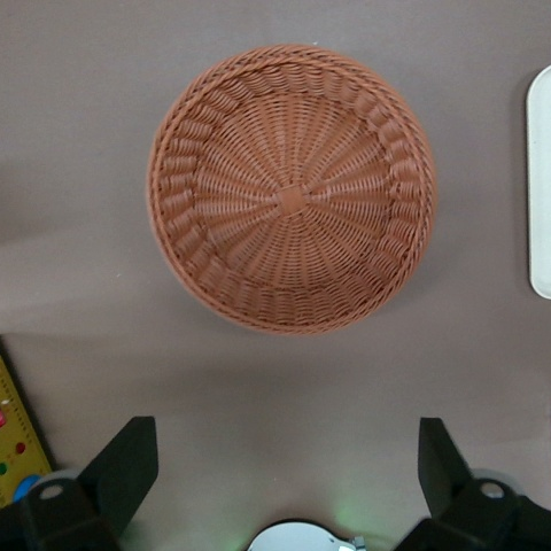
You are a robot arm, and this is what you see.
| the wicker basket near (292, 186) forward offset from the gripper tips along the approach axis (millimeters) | 346 |
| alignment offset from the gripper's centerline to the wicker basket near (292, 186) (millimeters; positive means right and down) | (-21, -101) |
